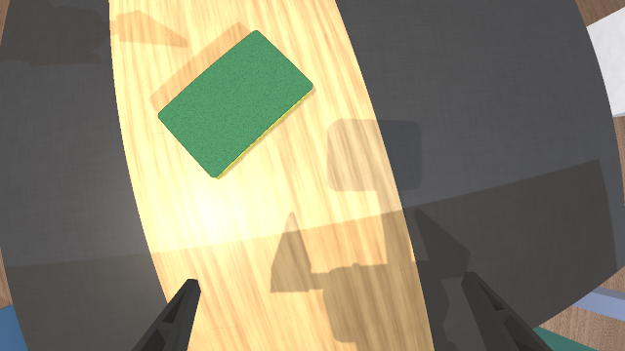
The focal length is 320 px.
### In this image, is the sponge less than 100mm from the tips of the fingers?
no

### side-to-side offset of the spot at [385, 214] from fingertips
right: 65mm

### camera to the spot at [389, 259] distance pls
288mm

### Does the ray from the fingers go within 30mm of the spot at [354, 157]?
no

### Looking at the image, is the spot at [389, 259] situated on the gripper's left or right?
right

